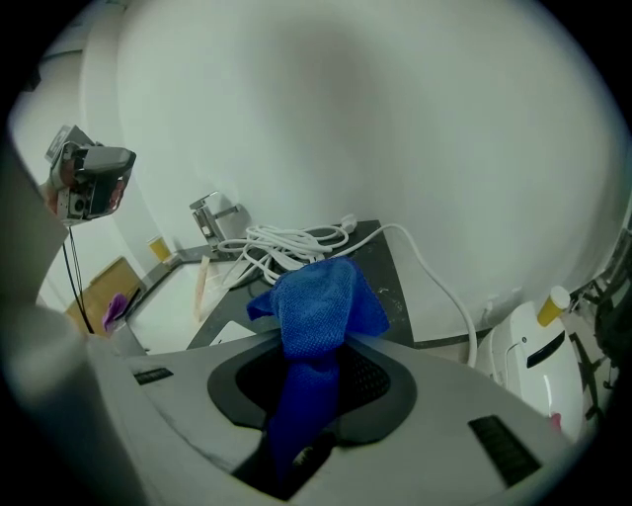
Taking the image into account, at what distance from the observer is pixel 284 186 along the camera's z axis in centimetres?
40.0

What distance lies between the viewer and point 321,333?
0.079 metres

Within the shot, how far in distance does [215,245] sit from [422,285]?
2.600ft

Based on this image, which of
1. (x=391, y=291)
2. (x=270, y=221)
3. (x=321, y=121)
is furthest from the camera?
(x=270, y=221)

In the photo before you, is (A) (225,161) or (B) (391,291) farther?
(A) (225,161)

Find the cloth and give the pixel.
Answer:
(318, 306)

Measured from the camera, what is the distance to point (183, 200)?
516 millimetres

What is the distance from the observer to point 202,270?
46.4 centimetres

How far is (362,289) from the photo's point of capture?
0.108m

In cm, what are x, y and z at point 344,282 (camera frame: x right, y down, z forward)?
(1.9, 1.8, 9.8)

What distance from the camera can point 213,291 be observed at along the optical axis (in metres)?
0.462

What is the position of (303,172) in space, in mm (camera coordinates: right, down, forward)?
(-33, -223, 369)

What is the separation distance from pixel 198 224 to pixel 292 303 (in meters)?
0.562

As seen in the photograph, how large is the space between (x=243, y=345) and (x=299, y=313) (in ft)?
0.118

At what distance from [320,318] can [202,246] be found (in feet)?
2.560

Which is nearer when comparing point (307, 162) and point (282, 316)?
point (282, 316)

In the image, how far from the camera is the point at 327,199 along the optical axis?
1.294 feet

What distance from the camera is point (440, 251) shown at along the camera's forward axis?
0.408 m
